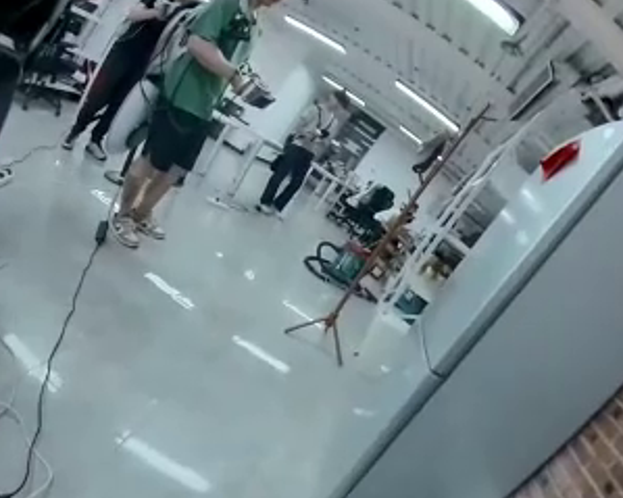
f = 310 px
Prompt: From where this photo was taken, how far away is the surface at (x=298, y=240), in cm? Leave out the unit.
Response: 376.4

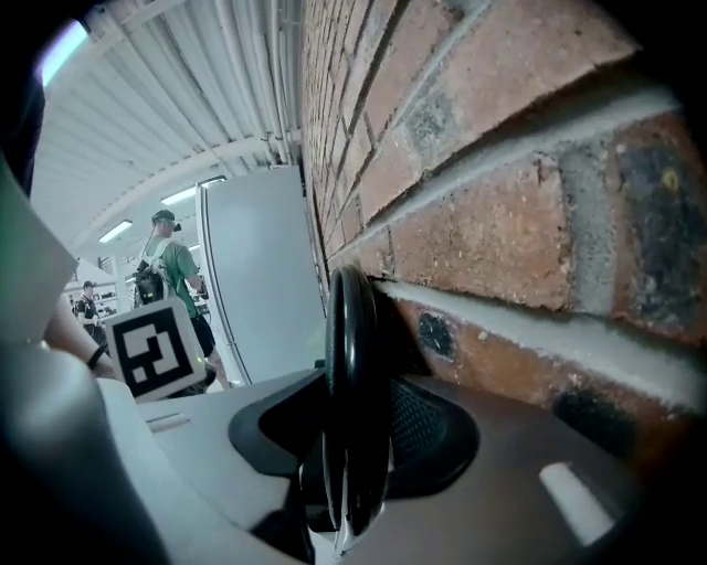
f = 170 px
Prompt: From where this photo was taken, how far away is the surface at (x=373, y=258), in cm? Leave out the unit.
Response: 16.4

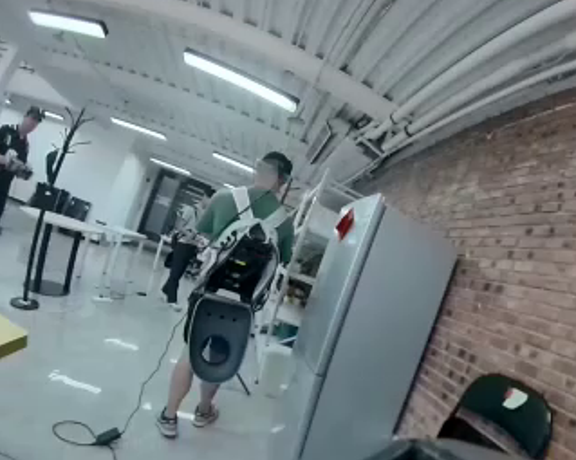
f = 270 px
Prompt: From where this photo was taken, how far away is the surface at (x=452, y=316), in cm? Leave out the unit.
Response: 111.5

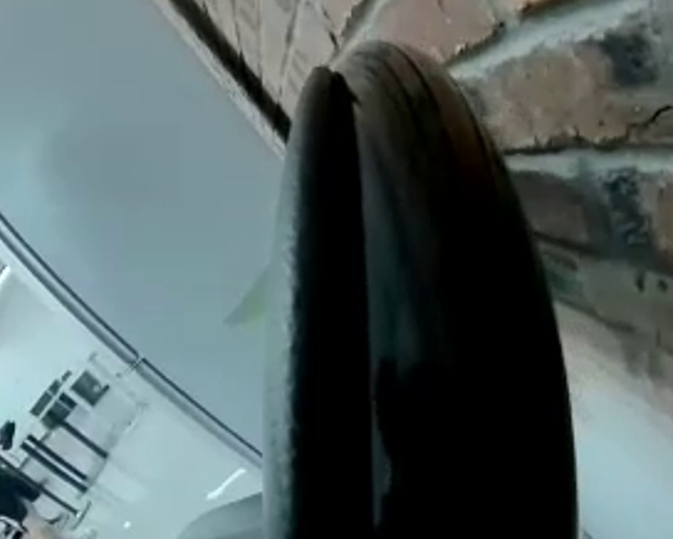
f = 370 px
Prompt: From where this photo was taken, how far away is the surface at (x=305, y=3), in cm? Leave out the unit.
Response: 26.4

